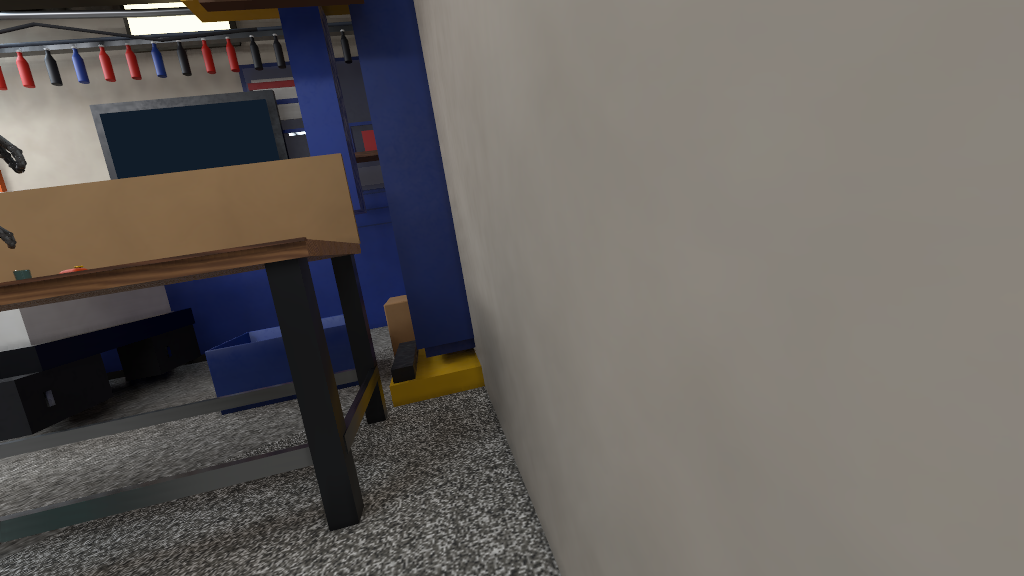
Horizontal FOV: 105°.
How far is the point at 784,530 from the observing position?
220 millimetres

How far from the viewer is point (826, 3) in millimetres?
150

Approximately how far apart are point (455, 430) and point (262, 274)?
3.785 metres

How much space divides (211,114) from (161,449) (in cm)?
346.8

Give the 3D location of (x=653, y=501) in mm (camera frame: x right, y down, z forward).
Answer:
(134, 202, 377)

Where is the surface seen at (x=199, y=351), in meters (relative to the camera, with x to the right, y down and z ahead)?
(-3.301, 0.671, 4.202)

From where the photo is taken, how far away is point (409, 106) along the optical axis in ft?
7.205

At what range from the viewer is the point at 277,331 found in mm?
3069

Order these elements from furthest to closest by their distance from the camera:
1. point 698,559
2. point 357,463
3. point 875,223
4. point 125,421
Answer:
point 125,421, point 357,463, point 698,559, point 875,223

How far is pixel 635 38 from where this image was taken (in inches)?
10.63

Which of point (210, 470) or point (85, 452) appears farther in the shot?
point (85, 452)

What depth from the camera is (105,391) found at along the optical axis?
2987mm

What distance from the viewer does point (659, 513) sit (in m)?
0.369

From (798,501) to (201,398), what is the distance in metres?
3.772

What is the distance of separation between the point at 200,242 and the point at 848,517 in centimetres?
237.3

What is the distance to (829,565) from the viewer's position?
195 millimetres

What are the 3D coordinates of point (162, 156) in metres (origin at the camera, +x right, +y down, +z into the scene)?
(-3.513, -1.322, 3.998)

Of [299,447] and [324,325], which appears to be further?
[324,325]

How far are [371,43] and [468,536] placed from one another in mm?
2333

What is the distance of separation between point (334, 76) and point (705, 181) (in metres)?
2.547

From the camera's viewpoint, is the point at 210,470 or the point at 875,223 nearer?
the point at 875,223

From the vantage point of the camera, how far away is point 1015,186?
0.364 ft

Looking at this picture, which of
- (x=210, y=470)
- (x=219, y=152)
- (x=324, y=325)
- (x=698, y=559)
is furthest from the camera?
(x=219, y=152)
